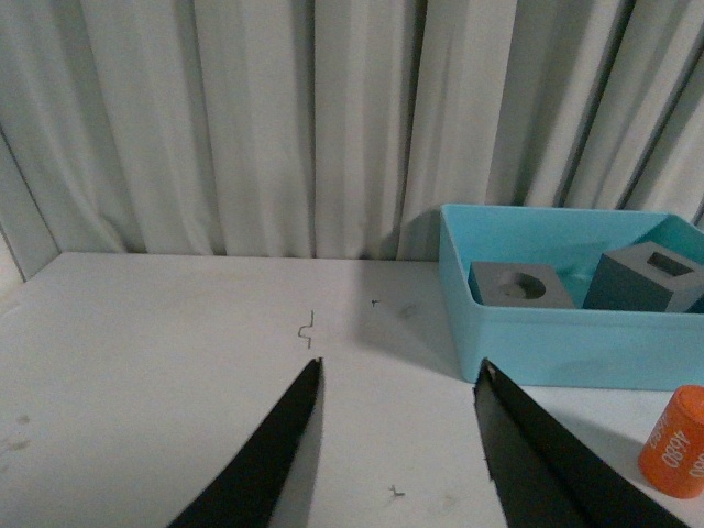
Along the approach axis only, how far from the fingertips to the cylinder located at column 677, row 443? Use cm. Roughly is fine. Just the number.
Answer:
14
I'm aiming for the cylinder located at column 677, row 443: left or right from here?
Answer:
right
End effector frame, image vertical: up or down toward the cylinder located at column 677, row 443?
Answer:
down
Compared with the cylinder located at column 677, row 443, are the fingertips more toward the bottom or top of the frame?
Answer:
top
